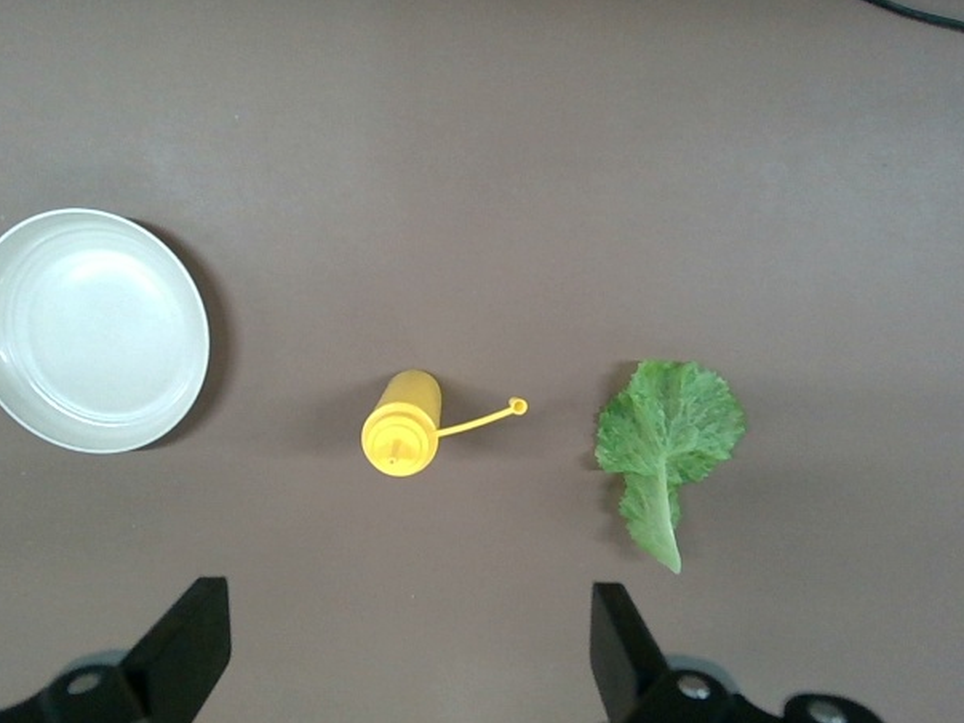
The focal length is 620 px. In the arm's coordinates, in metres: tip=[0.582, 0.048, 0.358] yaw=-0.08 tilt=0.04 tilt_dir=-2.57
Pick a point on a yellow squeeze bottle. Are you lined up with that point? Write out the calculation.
Yellow squeeze bottle: at (400, 432)
Spot straight below the gripper: (454, 381)
Gap right in the image ≈ -0.029 m
Gap up in the image ≈ -0.007 m
Image right, in the arm's axes = (cos(yaw), sin(yaw)) = (cos(-0.08), sin(-0.08)) = (0.997, -0.080)
Image up, in the arm's axes = (-sin(yaw), cos(yaw)) = (0.080, 0.997)
Move = gap right × image right + gap up × image up = -0.029 × (0.997, -0.080) + (-0.007) × (0.080, 0.997) = (-0.029, -0.005) m
Target = tip + move = (0.582, 0.048) + (-0.029, -0.005) = (0.553, 0.043) m
Length of the move = √((-0.029)² + (-0.005)²) = 0.029 m
Lined up (within 0.02 m)? 0.029 ≥ 0.02, so no
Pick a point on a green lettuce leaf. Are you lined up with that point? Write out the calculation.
Green lettuce leaf: at (673, 423)
Spot straight below the gripper: (454, 381)
Gap right in the image ≈ 0.178 m
Gap up in the image ≈ -0.032 m
Image right, in the arm's axes = (cos(yaw), sin(yaw)) = (cos(-0.08), sin(-0.08)) = (0.997, -0.080)
Image up, in the arm's axes = (-sin(yaw), cos(yaw)) = (0.080, 0.997)
Move = gap right × image right + gap up × image up = 0.178 × (0.997, -0.080) + (-0.032) × (0.080, 0.997) = (0.175, -0.046) m
Target = tip + move = (0.582, 0.048) + (0.175, -0.046) = (0.757, 0.002) m
Length of the move = √(0.175² + (-0.046)²) = 0.181 m
Lined up (within 0.02 m)? 0.181 ≥ 0.02, so no
